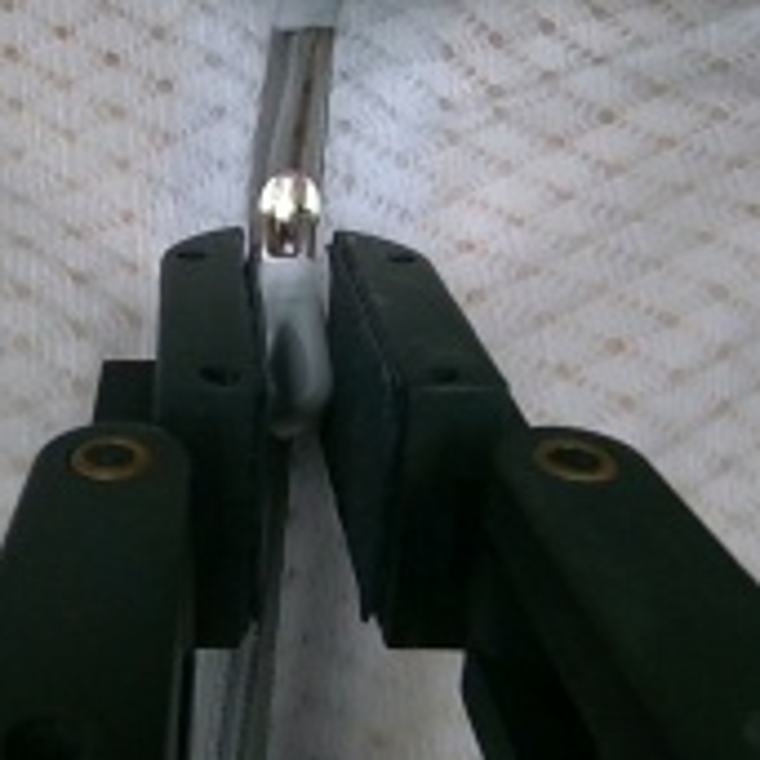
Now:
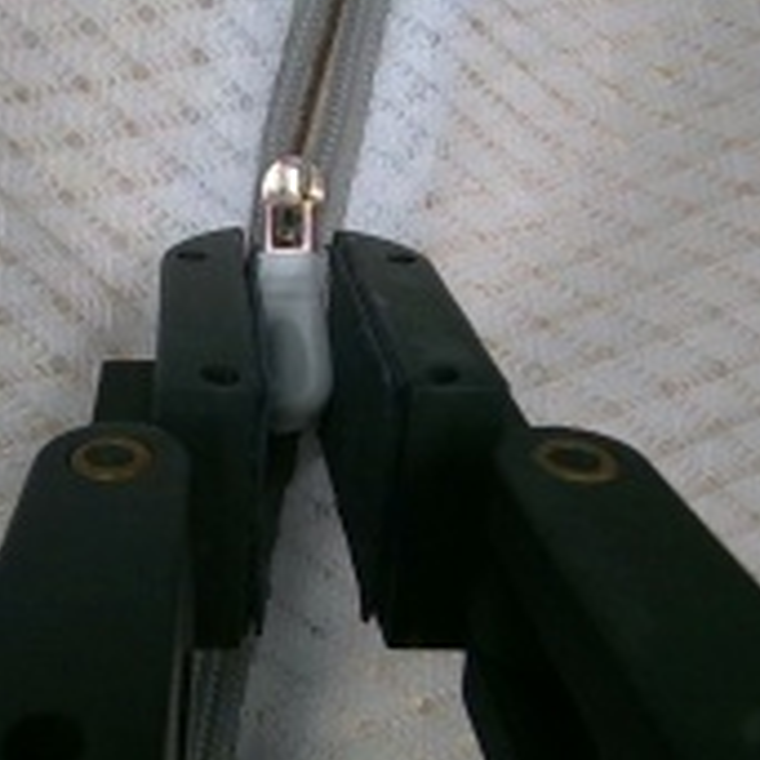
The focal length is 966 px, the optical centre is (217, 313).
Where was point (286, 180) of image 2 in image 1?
moved
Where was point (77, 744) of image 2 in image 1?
on the gripper
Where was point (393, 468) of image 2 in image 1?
on the gripper
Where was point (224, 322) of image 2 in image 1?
on the gripper
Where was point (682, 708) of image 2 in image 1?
on the gripper
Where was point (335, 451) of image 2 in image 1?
on the gripper
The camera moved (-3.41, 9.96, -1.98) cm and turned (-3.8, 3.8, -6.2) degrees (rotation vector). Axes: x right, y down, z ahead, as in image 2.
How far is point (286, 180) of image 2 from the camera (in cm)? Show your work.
Same point in image 1: it moved, so can't triangulate
Estimated depth ≈ 10.0 cm
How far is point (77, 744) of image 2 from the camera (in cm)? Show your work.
Same point in image 1: it moves with the camera, so can't triangulate
Estimated depth ≈ 5.0 cm
